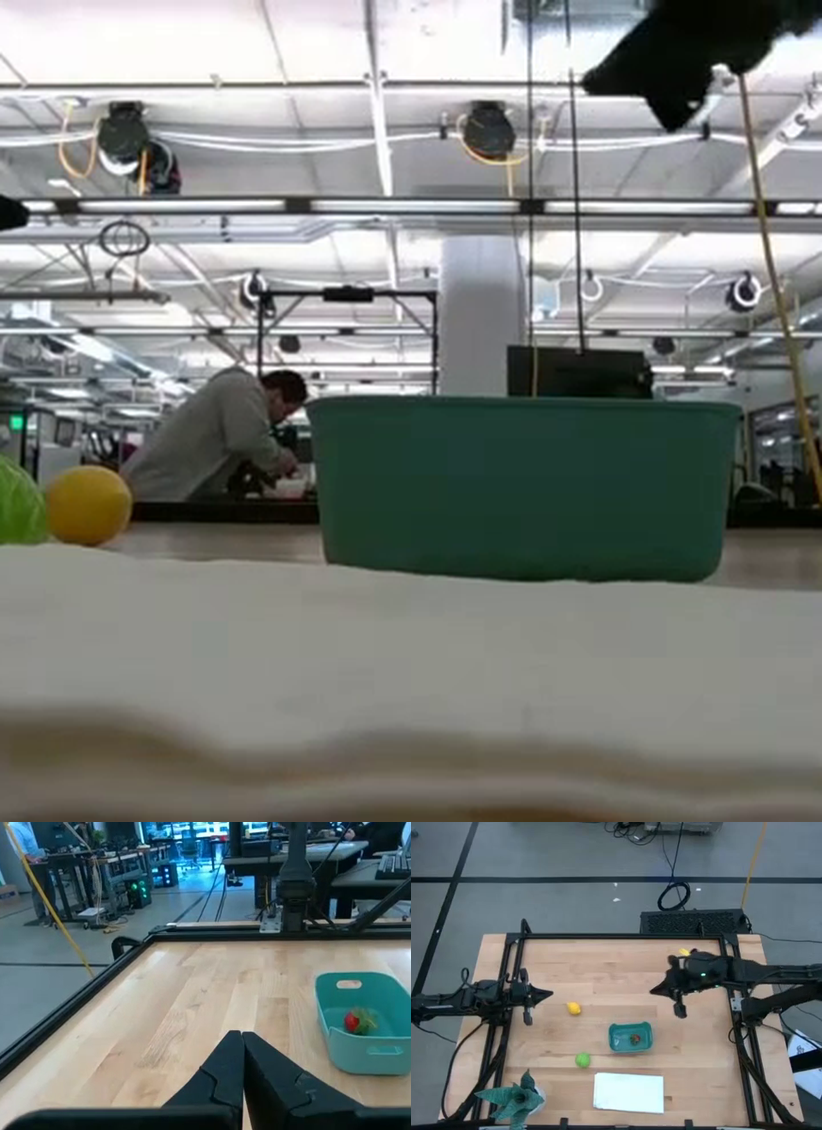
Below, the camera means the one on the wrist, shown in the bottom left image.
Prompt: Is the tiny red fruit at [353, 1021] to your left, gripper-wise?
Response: no

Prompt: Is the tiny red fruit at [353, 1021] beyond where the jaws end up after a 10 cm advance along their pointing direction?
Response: yes

